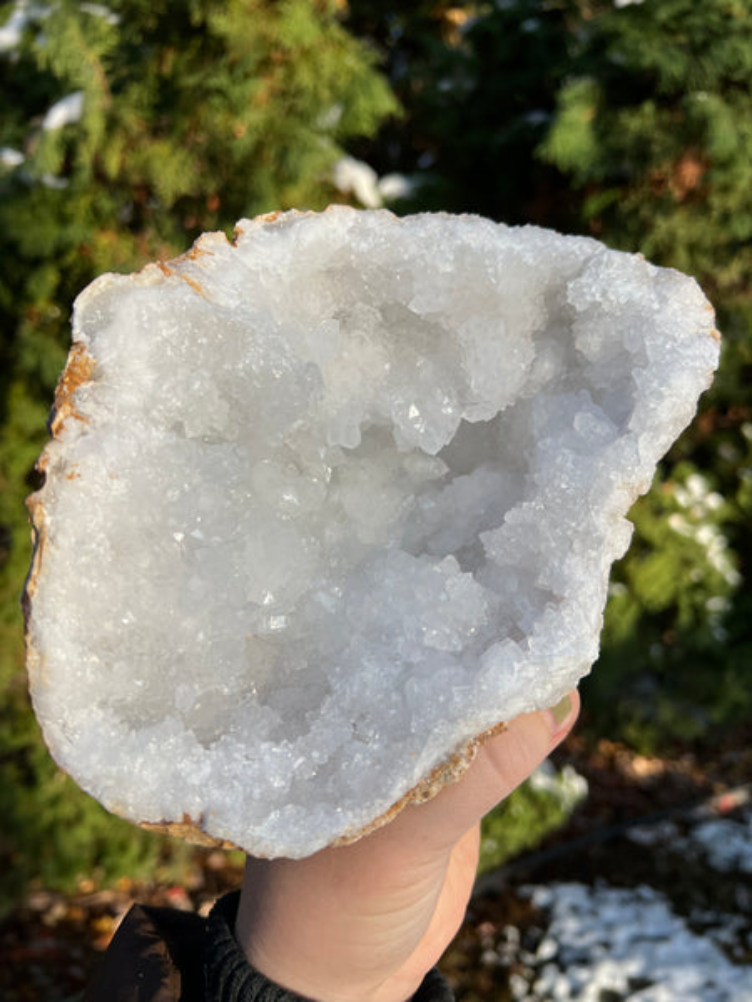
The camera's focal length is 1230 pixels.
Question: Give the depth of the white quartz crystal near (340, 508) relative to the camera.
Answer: 39.2 centimetres

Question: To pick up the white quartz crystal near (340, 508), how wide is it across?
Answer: 17.4 centimetres

